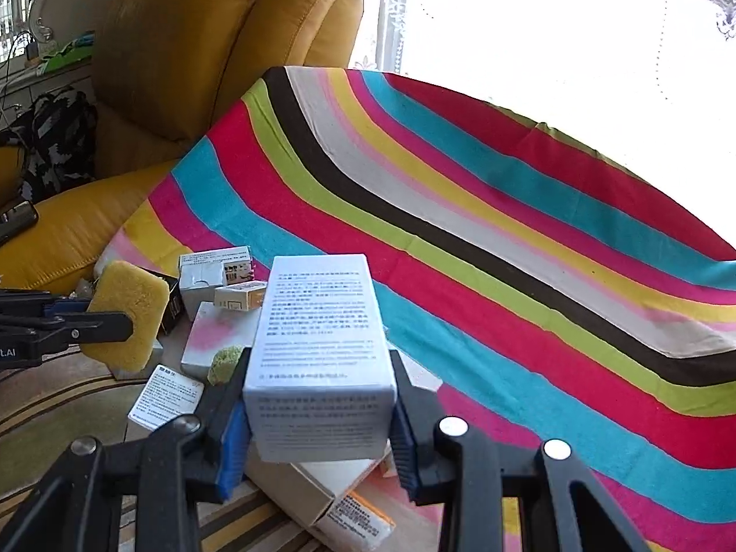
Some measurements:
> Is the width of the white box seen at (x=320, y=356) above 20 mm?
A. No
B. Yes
B
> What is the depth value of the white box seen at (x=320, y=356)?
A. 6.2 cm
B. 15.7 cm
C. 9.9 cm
C
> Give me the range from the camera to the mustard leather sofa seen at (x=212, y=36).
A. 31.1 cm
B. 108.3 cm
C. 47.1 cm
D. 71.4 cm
C
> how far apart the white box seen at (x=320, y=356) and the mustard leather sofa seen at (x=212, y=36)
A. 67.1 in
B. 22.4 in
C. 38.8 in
B
